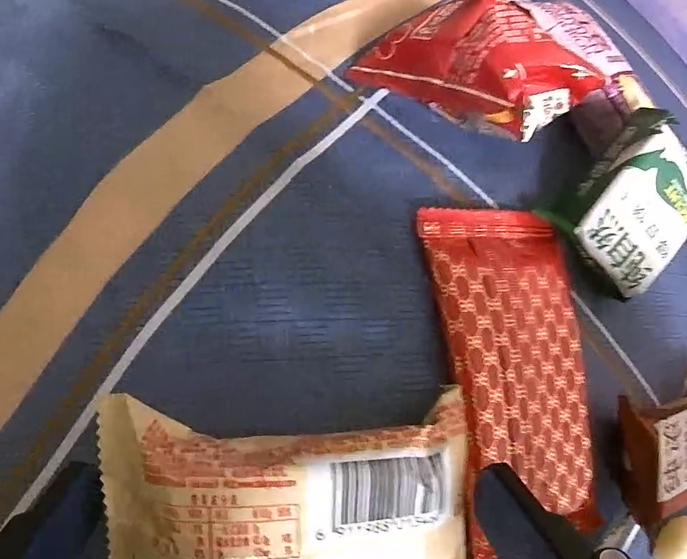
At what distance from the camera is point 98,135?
12.9cm

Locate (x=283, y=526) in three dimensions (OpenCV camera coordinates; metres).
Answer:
(-0.012, 0.052, 0.083)

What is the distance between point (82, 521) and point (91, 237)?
3.29 inches

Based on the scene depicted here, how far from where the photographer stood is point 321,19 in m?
0.16

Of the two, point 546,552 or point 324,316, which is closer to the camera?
point 546,552

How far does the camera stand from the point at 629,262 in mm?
139

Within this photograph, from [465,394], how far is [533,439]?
3.0cm

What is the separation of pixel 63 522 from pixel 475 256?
138mm

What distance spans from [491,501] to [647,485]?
0.279 ft

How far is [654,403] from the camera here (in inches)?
6.08

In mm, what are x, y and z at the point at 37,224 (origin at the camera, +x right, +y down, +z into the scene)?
(-97, -21, 117)

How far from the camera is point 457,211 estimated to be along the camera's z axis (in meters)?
0.15

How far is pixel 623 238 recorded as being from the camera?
0.14 metres

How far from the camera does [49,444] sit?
0.10m

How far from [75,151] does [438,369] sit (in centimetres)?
14.0

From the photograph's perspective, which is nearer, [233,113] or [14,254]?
[14,254]

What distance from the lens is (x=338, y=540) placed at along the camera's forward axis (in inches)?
3.38

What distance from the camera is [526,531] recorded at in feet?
0.25

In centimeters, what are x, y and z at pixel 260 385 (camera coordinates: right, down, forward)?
(-2.3, 3.0, 12.0)

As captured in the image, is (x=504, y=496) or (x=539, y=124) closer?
(x=504, y=496)

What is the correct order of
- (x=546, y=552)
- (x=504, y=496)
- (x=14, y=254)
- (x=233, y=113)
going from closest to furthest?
1. (x=546, y=552)
2. (x=504, y=496)
3. (x=14, y=254)
4. (x=233, y=113)

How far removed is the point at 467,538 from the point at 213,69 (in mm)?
177

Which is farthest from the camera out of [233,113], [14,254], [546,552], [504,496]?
[233,113]
